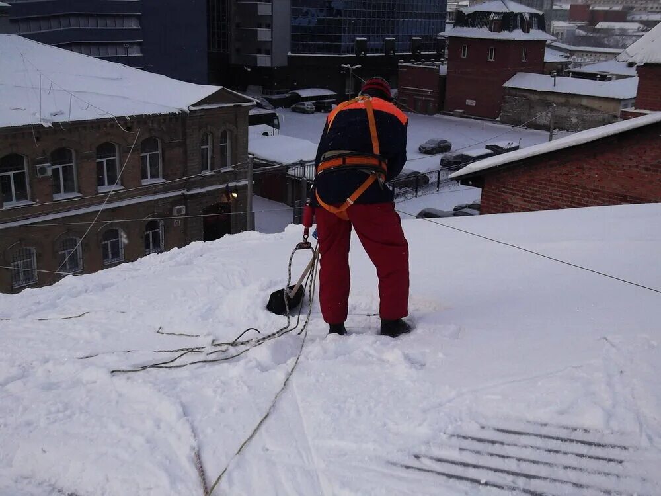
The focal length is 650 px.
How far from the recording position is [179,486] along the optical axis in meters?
2.62

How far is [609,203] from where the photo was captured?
9000 millimetres

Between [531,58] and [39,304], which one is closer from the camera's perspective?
[39,304]

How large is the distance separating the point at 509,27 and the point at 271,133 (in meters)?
19.0

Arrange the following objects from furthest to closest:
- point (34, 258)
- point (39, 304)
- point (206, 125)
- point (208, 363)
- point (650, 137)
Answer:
point (206, 125) > point (34, 258) > point (650, 137) > point (39, 304) > point (208, 363)

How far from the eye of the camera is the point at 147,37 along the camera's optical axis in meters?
37.4

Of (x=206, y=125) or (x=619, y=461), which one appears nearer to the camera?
(x=619, y=461)

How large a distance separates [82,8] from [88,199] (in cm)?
2198

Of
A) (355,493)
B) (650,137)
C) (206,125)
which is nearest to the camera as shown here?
(355,493)

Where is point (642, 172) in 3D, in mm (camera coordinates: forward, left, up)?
(8766, -4180, 1006)

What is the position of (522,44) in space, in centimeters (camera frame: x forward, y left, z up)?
(4034, -1185, 1255)

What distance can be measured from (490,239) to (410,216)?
593 inches

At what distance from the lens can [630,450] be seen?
2758mm

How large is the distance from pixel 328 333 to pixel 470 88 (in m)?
39.6

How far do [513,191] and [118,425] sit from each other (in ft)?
25.5

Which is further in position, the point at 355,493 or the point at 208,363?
the point at 208,363

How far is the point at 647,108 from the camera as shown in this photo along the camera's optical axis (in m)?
12.9

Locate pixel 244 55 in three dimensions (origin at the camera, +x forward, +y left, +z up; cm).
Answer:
(4638, 607, 1367)

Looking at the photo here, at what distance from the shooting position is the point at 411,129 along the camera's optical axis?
37.6m

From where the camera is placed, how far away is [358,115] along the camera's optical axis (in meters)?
3.99

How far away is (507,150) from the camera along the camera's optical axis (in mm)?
30188

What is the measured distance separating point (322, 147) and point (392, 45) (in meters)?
48.9

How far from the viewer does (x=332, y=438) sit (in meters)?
2.85
